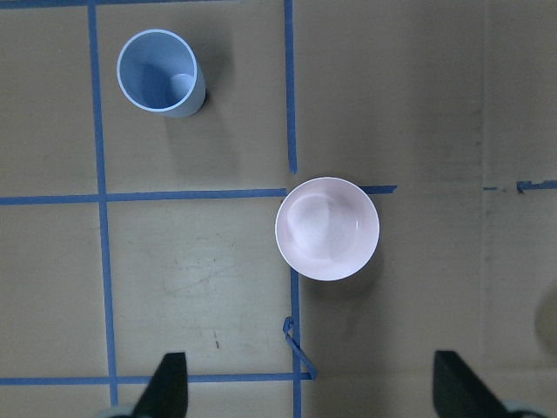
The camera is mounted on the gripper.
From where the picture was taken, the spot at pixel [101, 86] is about 0.50 m away.
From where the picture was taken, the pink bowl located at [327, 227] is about 0.51 m away.
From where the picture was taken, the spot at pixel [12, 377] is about 0.53 m away.
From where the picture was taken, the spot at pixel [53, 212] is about 0.51 m away.
